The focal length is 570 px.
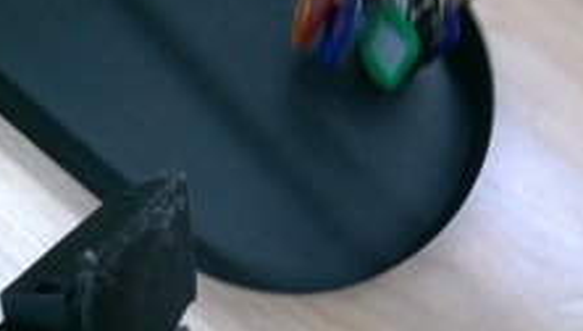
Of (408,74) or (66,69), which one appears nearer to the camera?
(408,74)

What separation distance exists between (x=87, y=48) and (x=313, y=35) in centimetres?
9.5

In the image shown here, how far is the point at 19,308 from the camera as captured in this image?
2.58 inches

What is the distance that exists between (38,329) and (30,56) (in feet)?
0.70

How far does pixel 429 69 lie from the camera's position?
24.7 centimetres

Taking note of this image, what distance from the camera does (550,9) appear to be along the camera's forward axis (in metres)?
0.26

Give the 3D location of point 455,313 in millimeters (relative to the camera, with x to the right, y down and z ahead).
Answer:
(68, 62, 228)

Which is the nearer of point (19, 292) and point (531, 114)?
point (19, 292)

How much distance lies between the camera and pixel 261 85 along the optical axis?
24.8cm

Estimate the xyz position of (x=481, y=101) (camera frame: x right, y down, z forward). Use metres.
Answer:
(0.082, -0.028, 0.238)

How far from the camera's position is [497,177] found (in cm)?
24.0

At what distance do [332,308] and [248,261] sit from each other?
3.9 cm

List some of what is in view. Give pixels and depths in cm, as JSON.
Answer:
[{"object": "black oval tray", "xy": [72, 32], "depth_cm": 25.5}]

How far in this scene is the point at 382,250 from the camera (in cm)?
23.3

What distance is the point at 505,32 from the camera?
0.25 metres

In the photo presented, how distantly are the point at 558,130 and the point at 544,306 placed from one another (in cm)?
7.8

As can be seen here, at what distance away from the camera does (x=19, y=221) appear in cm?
24.1
